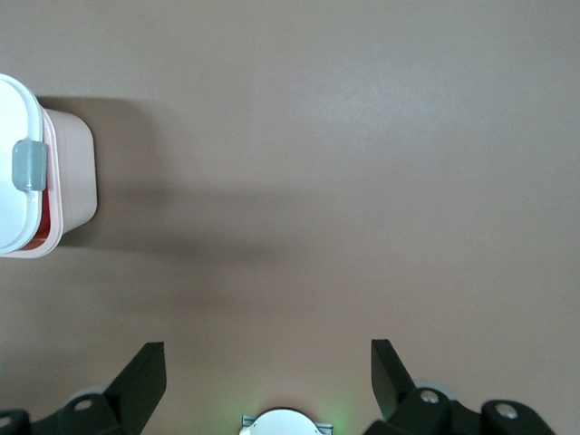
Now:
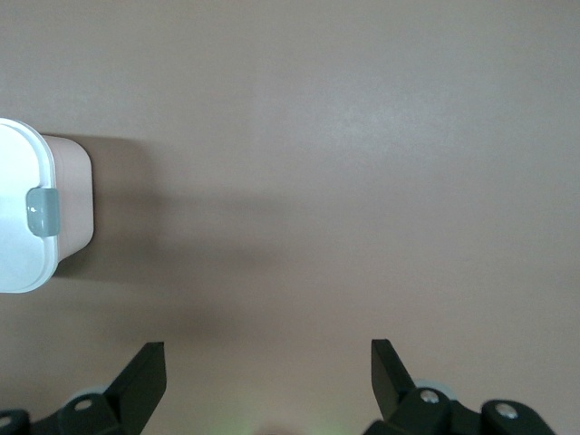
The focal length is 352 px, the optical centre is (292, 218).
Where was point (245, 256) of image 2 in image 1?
[242, 236]
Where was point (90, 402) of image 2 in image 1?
on the gripper
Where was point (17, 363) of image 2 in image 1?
[21, 332]
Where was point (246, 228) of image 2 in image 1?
[245, 209]
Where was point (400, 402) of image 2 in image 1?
on the gripper
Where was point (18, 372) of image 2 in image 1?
[21, 340]
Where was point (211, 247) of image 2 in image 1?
[210, 227]
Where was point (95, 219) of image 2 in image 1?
[98, 195]
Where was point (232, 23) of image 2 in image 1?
out of view
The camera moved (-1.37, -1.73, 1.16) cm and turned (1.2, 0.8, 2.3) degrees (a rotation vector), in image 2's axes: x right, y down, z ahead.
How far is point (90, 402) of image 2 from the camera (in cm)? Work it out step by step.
Same point in image 1: it moves with the camera, so can't triangulate
Depth ≈ 10.5 cm
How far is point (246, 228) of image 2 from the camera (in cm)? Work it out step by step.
Same point in image 1: (245, 209)
Lens distortion: small
With the camera's turn undone = (245, 209) rotated by (-1.2, -0.8, -2.3) degrees = (240, 218)
Shift in y = 218 - 228 = -10 px
Pixels from centre = 218 - 218 = 0 px
Depth = (focal length · move down - pixels from centre · move ahead) / shift = (352 · (-1.73) - 0 · 1.16) / (-10) = (-608.96 - 0) / (-10) = -608.96 / (-10) = 60.9 cm
